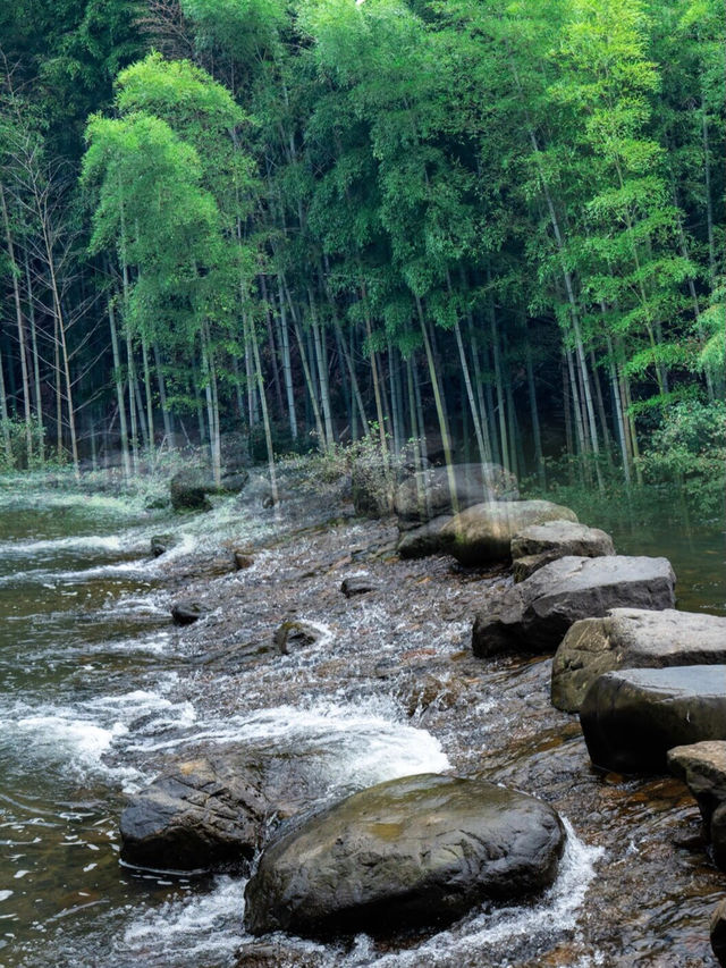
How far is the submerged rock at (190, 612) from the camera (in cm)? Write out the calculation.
Opposite edges: (170, 610), (206, 610)
Actual size ≈ 35.9 cm
Size in the image = 206 - 170 = 36 px
Focal length ≈ 930 px
Distance from the camera = focal length · actual size / size in the image = 930 · 35.9 / 36 = 927.4 cm
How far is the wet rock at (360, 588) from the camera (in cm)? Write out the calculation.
Opposite edges: (340, 591), (374, 583)
Actual size ≈ 34.5 cm
Size in the image = √((374 - 340)² + (591 - 583)²) = 35 px
Distance from the camera = focal length · actual size / size in the image = 930 · 34.5 / 35 = 916.7 cm
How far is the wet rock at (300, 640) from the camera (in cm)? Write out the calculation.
Opposite edges: (274, 636), (321, 636)
Actual size ≈ 39.2 cm
Size in the image = 321 - 274 = 47 px
Distance from the camera = focal length · actual size / size in the image = 930 · 39.2 / 47 = 775.7 cm
